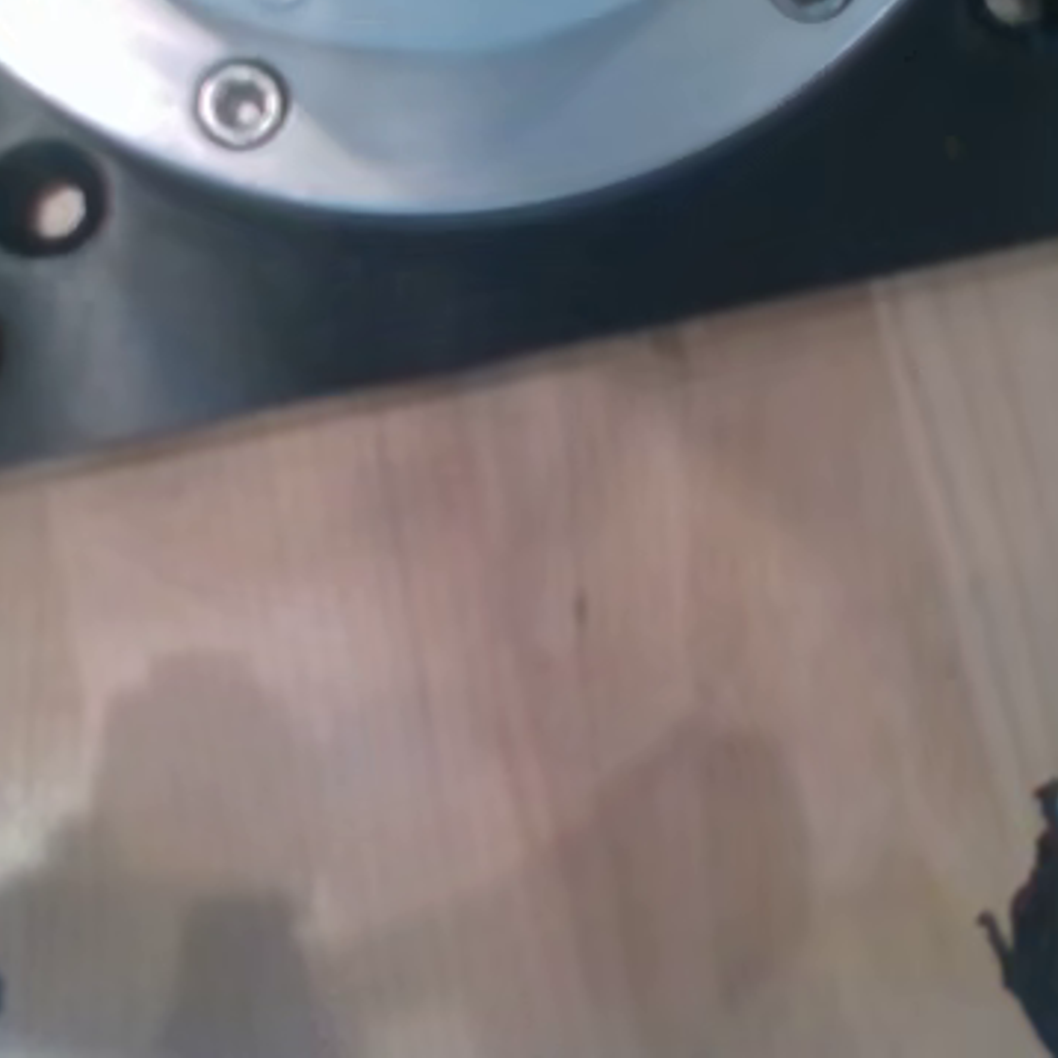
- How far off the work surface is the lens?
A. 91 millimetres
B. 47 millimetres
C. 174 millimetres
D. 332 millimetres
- C
